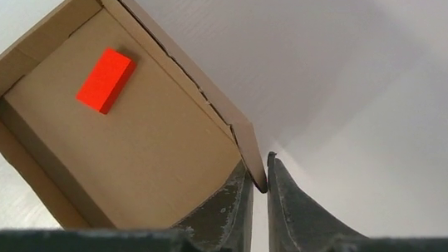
<question>To protect a centred gripper from the red block at [105, 81], on which side should a bumper pad go, left or right?</question>
<answer>Left.</answer>
<question>If a grasp were aimed at the exact centre of this view, on which side of the gripper would the red block at [105, 81] be, right or left?</question>
<answer>Left.</answer>
